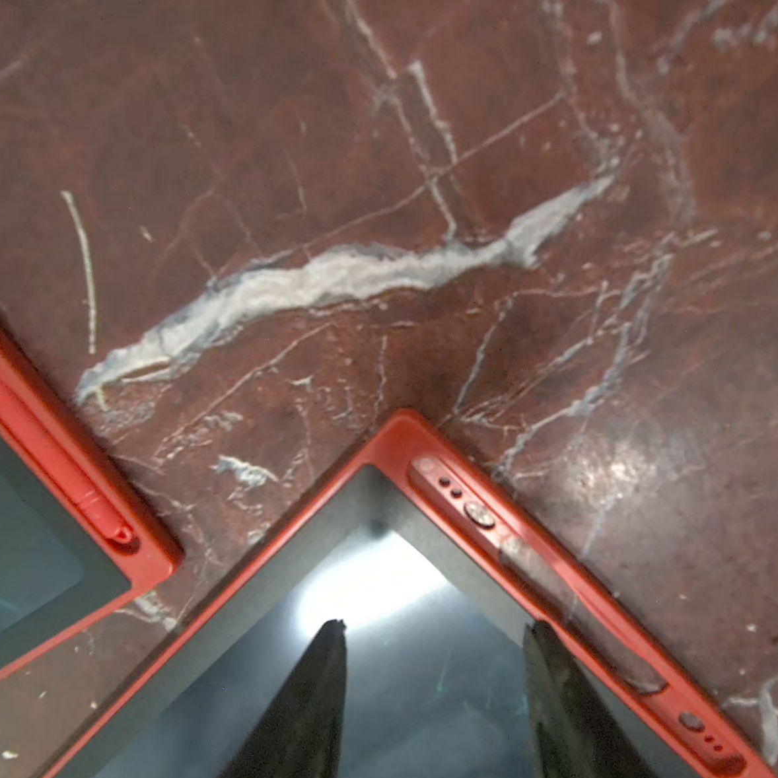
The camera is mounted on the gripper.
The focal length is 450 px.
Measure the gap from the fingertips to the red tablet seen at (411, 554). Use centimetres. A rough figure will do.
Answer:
approx. 2 cm
